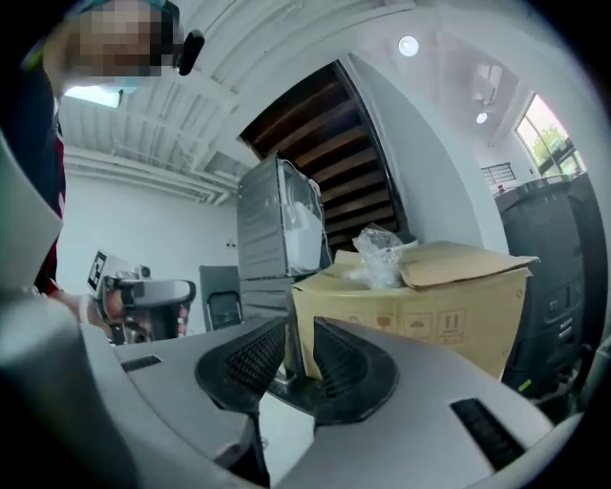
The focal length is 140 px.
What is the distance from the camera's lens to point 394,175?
170.4cm

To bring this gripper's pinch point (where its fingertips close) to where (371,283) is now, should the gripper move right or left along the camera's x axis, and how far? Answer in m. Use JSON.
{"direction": "right", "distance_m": 0.181}

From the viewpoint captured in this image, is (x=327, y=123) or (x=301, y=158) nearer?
(x=327, y=123)

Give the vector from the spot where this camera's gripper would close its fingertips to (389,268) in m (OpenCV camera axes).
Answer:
(0.225, 0.013, 0.236)

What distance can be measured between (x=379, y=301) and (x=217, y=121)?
6.134 ft

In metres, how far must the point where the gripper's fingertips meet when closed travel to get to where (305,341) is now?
0.332

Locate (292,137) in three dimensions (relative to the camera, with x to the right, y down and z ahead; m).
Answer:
(-0.146, -1.203, 1.410)

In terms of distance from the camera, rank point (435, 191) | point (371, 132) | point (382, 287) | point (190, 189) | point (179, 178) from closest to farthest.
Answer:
point (382, 287)
point (435, 191)
point (371, 132)
point (179, 178)
point (190, 189)

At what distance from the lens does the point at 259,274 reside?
86.9 cm

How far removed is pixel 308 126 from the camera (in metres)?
1.295

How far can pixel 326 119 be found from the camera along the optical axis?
3.893 ft

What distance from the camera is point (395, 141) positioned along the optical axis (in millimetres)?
989

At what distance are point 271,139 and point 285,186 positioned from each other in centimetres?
106.7

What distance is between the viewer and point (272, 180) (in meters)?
0.882

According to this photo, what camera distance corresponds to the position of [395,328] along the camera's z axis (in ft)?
0.712

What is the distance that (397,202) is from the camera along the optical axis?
5.892 feet

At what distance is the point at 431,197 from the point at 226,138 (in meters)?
1.948

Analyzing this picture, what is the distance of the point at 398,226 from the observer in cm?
189.9

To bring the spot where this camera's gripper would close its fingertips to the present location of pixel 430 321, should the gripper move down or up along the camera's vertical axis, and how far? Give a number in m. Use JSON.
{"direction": "down", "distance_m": 0.080}

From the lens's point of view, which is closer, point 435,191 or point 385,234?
point 385,234

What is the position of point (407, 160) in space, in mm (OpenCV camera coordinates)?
(794, -646, 899)

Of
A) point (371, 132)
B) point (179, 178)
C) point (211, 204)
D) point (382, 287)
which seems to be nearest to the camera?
point (382, 287)

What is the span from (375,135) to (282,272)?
1.693 meters

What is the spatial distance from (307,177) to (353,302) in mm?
1147

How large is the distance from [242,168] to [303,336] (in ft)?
7.692

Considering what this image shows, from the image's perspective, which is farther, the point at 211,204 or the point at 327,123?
the point at 211,204

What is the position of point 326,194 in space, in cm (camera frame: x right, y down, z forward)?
(29.3, -67.4, 190.5)
